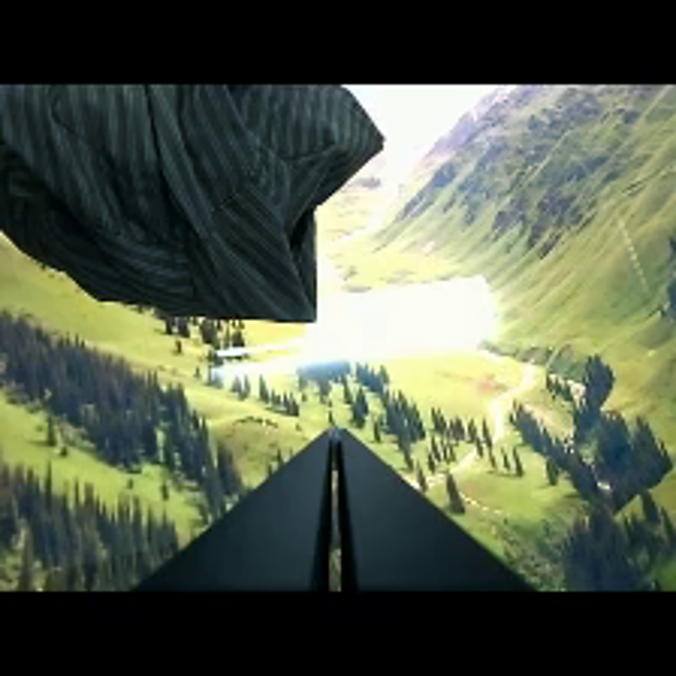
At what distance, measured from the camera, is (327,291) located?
0.605 meters

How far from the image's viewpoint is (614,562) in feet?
1.678

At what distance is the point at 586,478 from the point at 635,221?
0.277m

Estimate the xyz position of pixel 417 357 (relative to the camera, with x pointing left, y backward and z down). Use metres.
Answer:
(-0.083, -0.585, 0.006)

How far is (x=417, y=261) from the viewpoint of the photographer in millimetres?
633

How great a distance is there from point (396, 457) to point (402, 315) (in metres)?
0.127

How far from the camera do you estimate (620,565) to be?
51.1 cm

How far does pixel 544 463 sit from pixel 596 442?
48 mm

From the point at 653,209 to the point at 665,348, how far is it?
0.492ft

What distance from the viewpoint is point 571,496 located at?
20.89 inches

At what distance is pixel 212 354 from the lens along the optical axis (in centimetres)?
54.0

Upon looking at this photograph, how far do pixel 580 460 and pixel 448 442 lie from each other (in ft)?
0.331

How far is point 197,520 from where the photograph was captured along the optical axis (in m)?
0.480

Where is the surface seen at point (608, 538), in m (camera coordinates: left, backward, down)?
(-0.210, -0.518, 0.135)

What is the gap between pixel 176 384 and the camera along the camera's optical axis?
1.719 feet

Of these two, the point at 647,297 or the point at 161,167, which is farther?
the point at 647,297

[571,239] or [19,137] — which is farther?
[571,239]

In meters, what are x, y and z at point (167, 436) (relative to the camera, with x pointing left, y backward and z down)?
(0.103, -0.505, 0.060)

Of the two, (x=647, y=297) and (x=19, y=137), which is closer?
(x=19, y=137)

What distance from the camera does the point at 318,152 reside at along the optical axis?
526 mm

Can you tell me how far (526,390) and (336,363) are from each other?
0.153 metres
